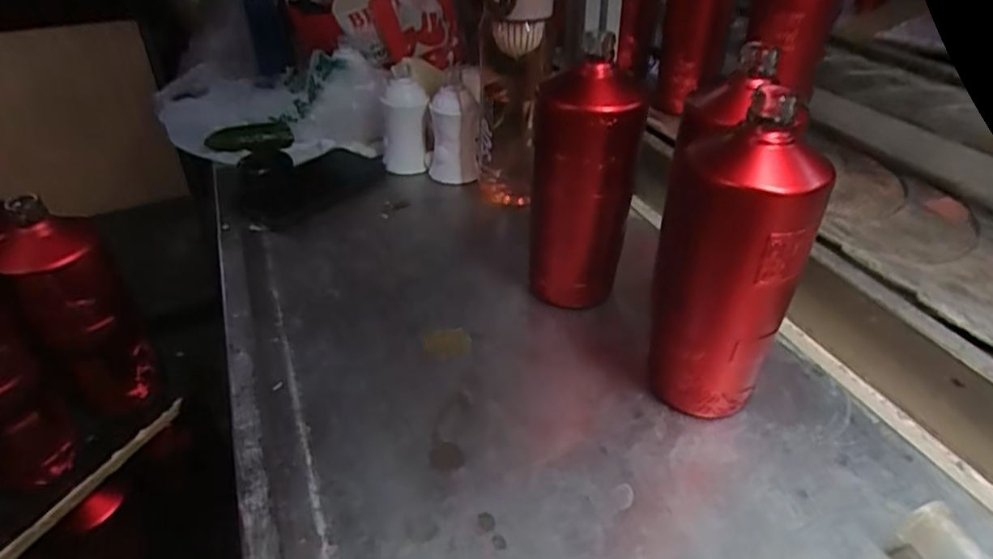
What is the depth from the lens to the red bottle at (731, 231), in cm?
41.0
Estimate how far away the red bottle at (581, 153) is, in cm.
51.7
